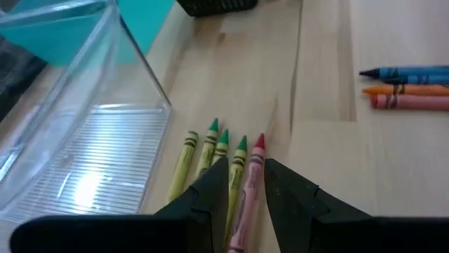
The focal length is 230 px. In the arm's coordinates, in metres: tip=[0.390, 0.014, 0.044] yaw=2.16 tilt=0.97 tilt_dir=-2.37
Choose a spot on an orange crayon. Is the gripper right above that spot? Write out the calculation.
Orange crayon: at (436, 90)
Where the gripper would land: (262, 199)
Gap right in the picture ≈ 0.120 m
Gap up in the picture ≈ 0.057 m
Picture right, in the arm's axes = (cos(yaw), sin(yaw)) = (cos(2.16), sin(2.16)) = (-0.556, 0.831)
Picture up, in the arm's axes = (-sin(yaw), cos(yaw)) = (-0.831, -0.556)
Move = gap right × picture right + gap up × picture up = 0.120 × (-0.556, 0.831) + 0.057 × (-0.831, -0.556) = (-0.114, 0.068) m
Target = tip + move = (0.390, 0.014) + (-0.114, 0.068) = (0.276, 0.082) m
Length of the move = √((-0.114)² + 0.068²) = 0.133 m
Lined up (within 0.02 m)? 0.133 ≥ 0.02, so no
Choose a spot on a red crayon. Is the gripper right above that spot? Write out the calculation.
Red crayon: at (242, 223)
Where the gripper would land: (262, 199)
Gap right in the picture ≈ -0.014 m
Gap up in the picture ≈ -0.016 m
Picture right, in the arm's axes = (cos(yaw), sin(yaw)) = (cos(2.16), sin(2.16)) = (-0.556, 0.831)
Picture up, in the arm's axes = (-sin(yaw), cos(yaw)) = (-0.831, -0.556)
Move = gap right × picture right + gap up × picture up = -0.014 × (-0.556, 0.831) + (-0.016) × (-0.831, -0.556) = (0.021, -0.003) m
Target = tip + move = (0.390, 0.014) + (0.021, -0.003) = (0.411, 0.011) m
Length of the move = √(0.021² + (-0.003)²) = 0.021 m
Lined up (within 0.02 m)? 0.021 ≥ 0.02, so no
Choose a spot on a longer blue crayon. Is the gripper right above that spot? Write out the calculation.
Longer blue crayon: at (389, 72)
Where the gripper would land: (262, 199)
Gap right in the picture ≈ 0.100 m
Gap up in the picture ≈ 0.080 m
Picture right, in the arm's axes = (cos(yaw), sin(yaw)) = (cos(2.16), sin(2.16)) = (-0.556, 0.831)
Picture up, in the arm's axes = (-sin(yaw), cos(yaw)) = (-0.831, -0.556)
Move = gap right × picture right + gap up × picture up = 0.100 × (-0.556, 0.831) + 0.080 × (-0.831, -0.556) = (-0.122, 0.039) m
Target = tip + move = (0.390, 0.014) + (-0.122, 0.039) = (0.268, 0.053) m
Length of the move = √((-0.122)² + 0.039²) = 0.128 m
Lined up (within 0.02 m)? 0.128 ≥ 0.02, so no
